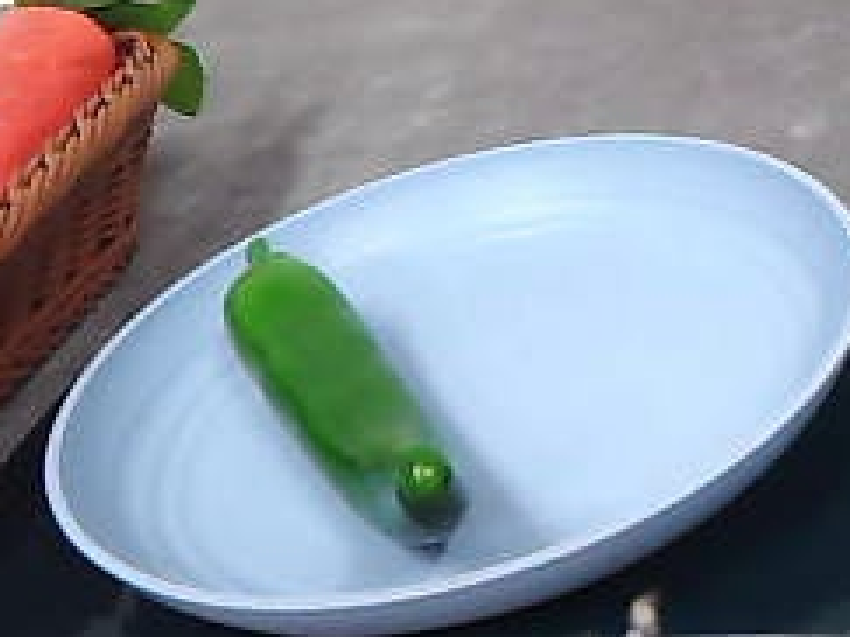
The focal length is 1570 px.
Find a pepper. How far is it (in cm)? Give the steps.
Pixel: (320, 362)
Edge pixels: (292, 425), (388, 361)
Span in pixels = √((388 − 292)² + (425 − 361)²) = 115 px
Physical span ≈ 2.6 cm
Depth = focal length × physical span / span in pixels = 1570 × 2.6 / 115 = 35.5 cm
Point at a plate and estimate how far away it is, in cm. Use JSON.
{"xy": [613, 316], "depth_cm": 40.5}
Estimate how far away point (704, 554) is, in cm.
33.0
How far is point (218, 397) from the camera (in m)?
0.406
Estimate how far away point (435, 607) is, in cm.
30.0
